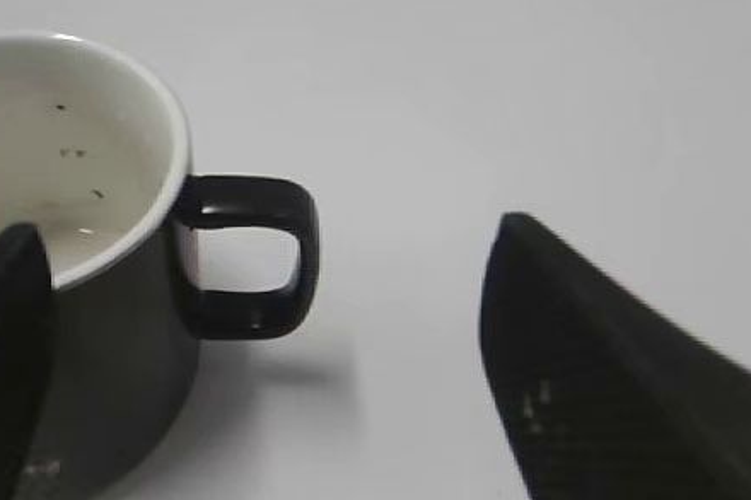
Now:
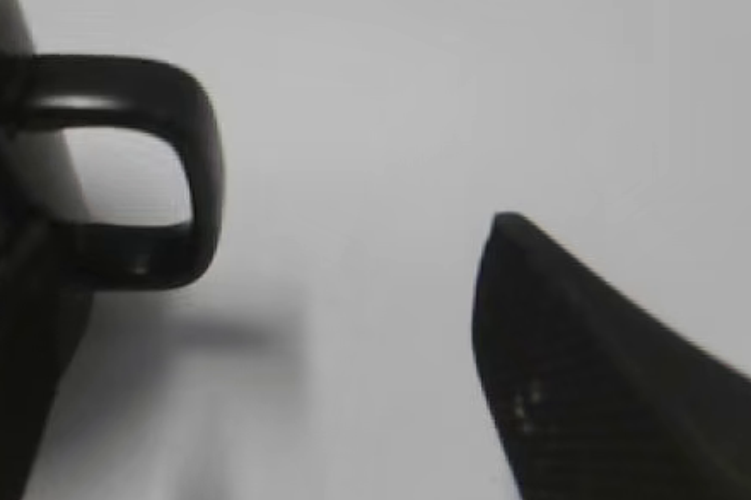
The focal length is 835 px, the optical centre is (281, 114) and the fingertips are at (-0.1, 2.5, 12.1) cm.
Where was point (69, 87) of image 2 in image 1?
[222, 199]
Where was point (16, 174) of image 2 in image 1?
[182, 259]
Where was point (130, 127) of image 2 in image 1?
[263, 225]
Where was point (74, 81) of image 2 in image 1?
[224, 194]
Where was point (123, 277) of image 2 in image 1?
[240, 330]
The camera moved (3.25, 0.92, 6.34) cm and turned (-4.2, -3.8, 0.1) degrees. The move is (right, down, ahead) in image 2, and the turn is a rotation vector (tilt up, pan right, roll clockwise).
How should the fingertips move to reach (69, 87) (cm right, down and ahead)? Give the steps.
Same point in image 1: (222, 199)
Lens distortion: small
Without the rotation = (222, 199) rotated by (4.2, 3.8, -0.1) degrees = (278, 137)
Shift in x = 278 − 69 = 209 px
Pixels from centre = 278 − 281 = -3 px
Depth = (focal length × move right − pixels from centre × move ahead) / shift = (835 × 3.25 − (-3) × 6.34) / 209 = (2713.75 − (-19.02)) / 209 = 2732.77 / 209 = 13.1 cm
Right of the camera = (x − centre x) × depth / focal length = (69 − 281) × 13.1 / 835 = -3.3 cm
Down from the camera = (y − centre y) × depth / focal length = (87 − 114) × 13.1 / 835 = -0.4 cm
Offset = (right, down, depth) − fingertips = (-3.3, -0.4, 13.1) − (-0.1, 2.5, 12.1) = (-3.2, -2.9, 1.0) cm
Between the fingers? no
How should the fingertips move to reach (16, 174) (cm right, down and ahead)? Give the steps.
Same point in image 1: (182, 259)
Lens distortion: small
Without the rotation = (182, 259) rotated by (4.2, 3.8, -0.1) degrees = (239, 196)
Shift in x = 239 − 16 = 223 px
Pixels from centre = 239 − 281 = -42 px
Depth = (focal length × move right − pixels from centre × move ahead) / shift = (835 × 3.25 − (-42) × 6.34) / 223 = (2713.75 − (-266.28)) / 223 = 2980.03 / 223 = 13.4 cm
Right of the camera = (x − centre x) × depth / focal length = (16 − 281) × 13.4 / 835 = -4.3 cm
Down from the camera = (y − centre y) × depth / focal length = (174 − 114) × 13.4 / 835 = 1.0 cm
Offset = (right, down, depth) − fingertips = (-4.3, 1.0, 13.4) − (-0.1, 2.5, 12.1) = (-4.2, -1.5, 1.3) cm
Between the fingers? no
